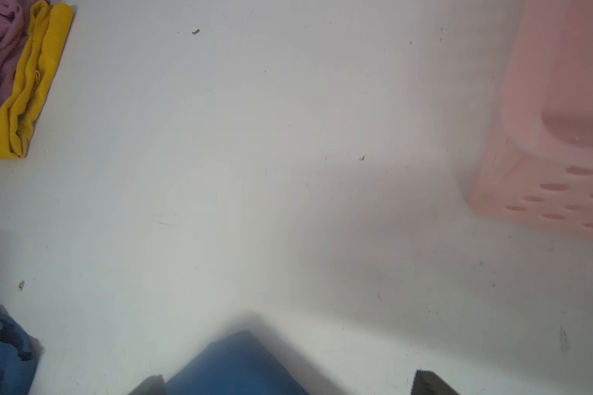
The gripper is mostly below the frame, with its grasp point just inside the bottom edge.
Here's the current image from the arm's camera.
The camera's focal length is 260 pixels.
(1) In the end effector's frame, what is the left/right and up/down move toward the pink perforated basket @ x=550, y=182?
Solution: right by 0.108 metres, up by 0.060 metres
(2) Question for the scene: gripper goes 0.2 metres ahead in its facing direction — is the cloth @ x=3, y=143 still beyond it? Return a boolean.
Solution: true
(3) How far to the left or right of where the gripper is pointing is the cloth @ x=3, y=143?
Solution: left by 0.321 metres
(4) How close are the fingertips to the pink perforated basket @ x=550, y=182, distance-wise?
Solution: 0.129 metres
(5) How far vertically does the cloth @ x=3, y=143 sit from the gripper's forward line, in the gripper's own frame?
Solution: up by 0.038 metres
